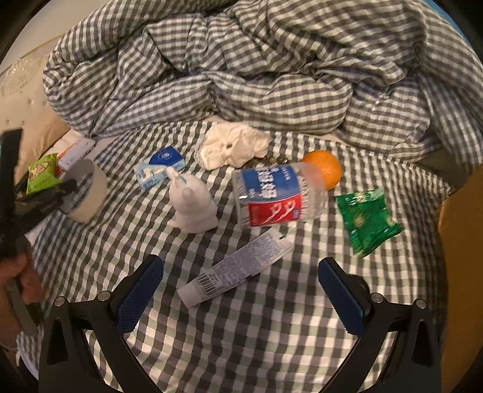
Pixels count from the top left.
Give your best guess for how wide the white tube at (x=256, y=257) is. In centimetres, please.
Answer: 2.8 cm
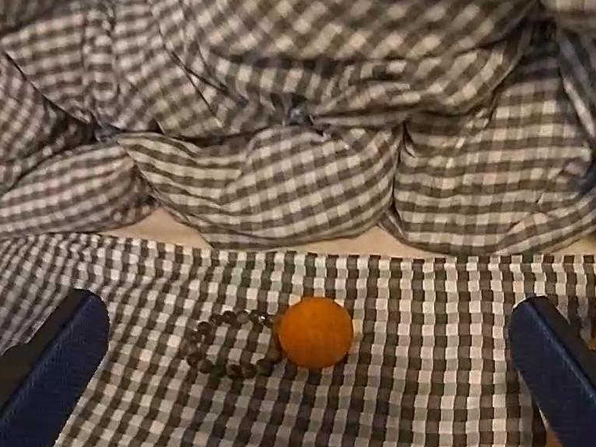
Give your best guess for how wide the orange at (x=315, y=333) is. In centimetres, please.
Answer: 5.8 cm
